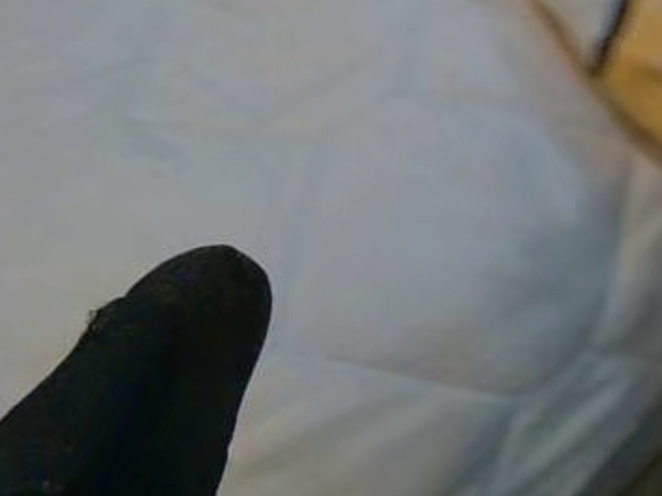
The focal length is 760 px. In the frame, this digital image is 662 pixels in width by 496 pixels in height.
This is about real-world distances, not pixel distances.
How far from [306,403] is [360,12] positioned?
6.63 inches

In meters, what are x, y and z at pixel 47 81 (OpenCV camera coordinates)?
(-0.125, -0.075, 0.358)

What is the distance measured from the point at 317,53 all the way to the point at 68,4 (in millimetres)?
135

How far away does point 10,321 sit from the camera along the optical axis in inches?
11.89

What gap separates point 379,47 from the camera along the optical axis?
318mm

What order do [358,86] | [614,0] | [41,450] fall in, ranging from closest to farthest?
[41,450] → [614,0] → [358,86]

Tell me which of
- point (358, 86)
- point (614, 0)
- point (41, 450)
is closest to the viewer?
point (41, 450)

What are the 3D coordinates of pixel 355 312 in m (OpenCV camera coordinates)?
(0.010, 0.023, 0.279)

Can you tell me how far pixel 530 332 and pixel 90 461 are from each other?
23.8cm

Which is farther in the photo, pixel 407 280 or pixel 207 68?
pixel 207 68

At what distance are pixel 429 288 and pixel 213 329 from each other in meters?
0.198

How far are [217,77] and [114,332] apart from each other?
0.268 m

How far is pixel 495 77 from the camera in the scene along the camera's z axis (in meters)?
0.301

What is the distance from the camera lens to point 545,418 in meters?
0.289

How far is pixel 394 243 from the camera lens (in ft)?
0.929

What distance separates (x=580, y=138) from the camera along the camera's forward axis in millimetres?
291

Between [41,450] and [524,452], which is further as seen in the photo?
[524,452]

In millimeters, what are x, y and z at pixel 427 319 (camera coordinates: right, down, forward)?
(36, 26, 277)

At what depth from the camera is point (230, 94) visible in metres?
0.326

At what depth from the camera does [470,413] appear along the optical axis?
0.279m

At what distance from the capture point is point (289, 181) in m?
0.299

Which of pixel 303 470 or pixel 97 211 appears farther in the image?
pixel 97 211

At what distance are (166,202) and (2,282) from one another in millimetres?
69
